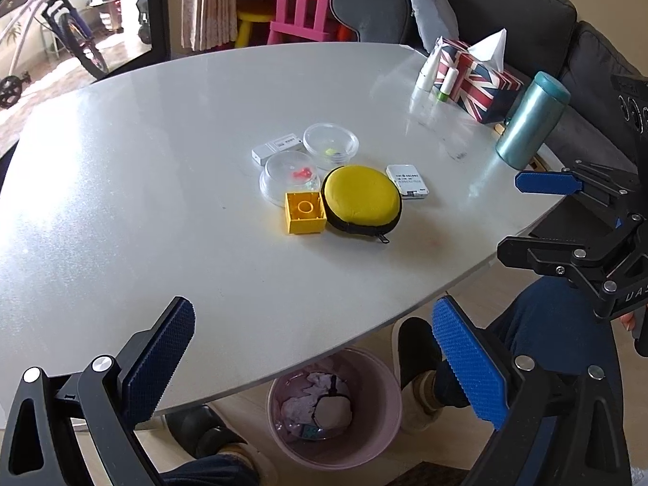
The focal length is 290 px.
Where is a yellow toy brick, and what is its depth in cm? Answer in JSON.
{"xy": [303, 208], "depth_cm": 25.4}
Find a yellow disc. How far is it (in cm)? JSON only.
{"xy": [359, 195], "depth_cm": 25.9}
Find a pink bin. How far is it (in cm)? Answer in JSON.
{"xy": [375, 389], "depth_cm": 45.9}
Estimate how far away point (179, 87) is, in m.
0.38
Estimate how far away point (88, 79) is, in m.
1.13
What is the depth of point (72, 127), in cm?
31.0
